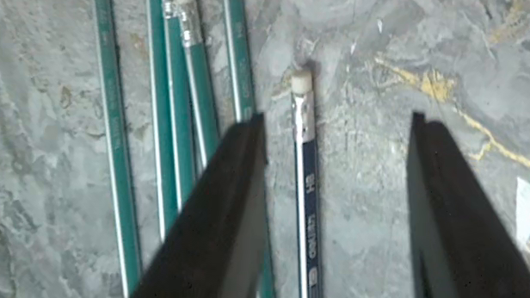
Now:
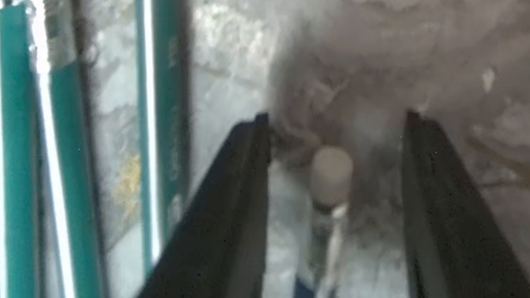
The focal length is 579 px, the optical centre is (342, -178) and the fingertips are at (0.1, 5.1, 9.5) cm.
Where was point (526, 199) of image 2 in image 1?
[408, 90]
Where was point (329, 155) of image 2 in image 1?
[315, 78]
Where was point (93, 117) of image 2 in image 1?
[212, 75]
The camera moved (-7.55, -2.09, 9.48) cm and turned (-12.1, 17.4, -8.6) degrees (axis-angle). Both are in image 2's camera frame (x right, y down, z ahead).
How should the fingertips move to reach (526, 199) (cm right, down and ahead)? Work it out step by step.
Same point in image 1: (408, 90)
Lens distortion: small
With the camera's turn undone = (408, 90) rotated by (12.1, -17.4, 8.6) degrees = (202, -50)
Parallax in x = 202 - 526 = -324 px
Pixels from centre = 202 - 342 = -140 px
Depth = (focal length × move right - pixels from centre × move ahead) / parallax = (579 × (-7.55) - (-140) × 9.48) / (-324) = (-4371.45 - (-1327.2)) / (-324) = -3044.25 / (-324) = 9.4 cm
Right of the camera ≈ 3.0 cm
Down from the camera ≈ 5.7 cm
Offset = (right, down, depth) - fingertips = (3.0, 5.7, 9.4) - (0.1, 5.1, 9.5) = (2.9, 0.6, -0.1) cm
Between the fingers? maybe
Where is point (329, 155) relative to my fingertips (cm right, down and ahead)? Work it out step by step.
Same point in image 1: (315, 78)
Lens distortion: small
With the camera's turn undone = (315, 78) rotated by (12.1, -17.4, 8.6) degrees = (109, -66)
Parallax in y = -66 - 155 = -221 px
Pixels from centre = -66 - (-178) = 112 px
Depth = (focal length × move down - pixels from centre × move ahead) / parallax = (579 × (-2.09) - 112 × 9.48) / (-221) = (-1210.11 - 1061.76) / (-221) = -2271.87 / (-221) = 10.3 cm
Right of the camera ≈ -0.2 cm
Down from the camera ≈ 5.5 cm
Offset = (right, down, depth) - fingertips = (-0.2, 5.5, 10.3) - (0.1, 5.1, 9.5) = (-0.3, 0.4, 0.8) cm
Between the fingers? yes
